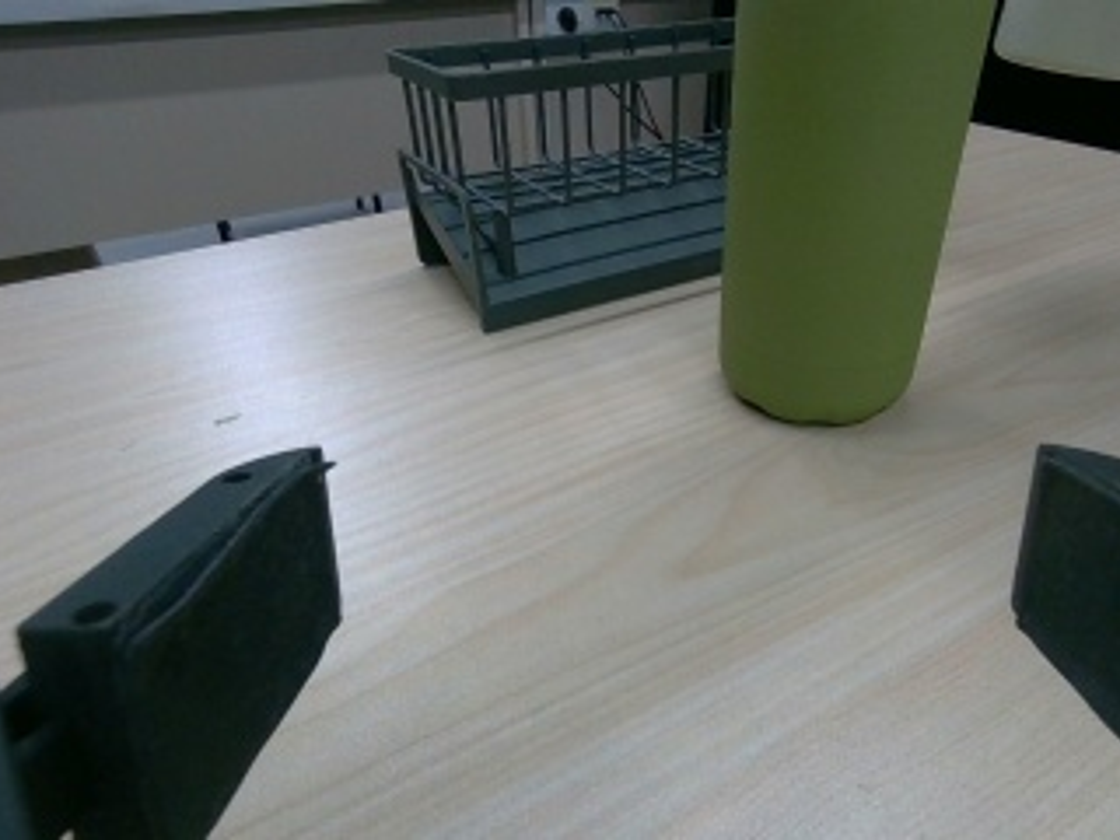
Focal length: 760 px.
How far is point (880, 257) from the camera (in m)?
0.225
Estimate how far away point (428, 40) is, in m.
1.470
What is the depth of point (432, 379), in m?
0.296
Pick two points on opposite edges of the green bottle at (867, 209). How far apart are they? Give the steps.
Actual span ≈ 6.4 cm
Endpoints: (730, 202), (947, 214)
Span in the image = √((947 − 730)² + (214 − 202)²) = 217 px
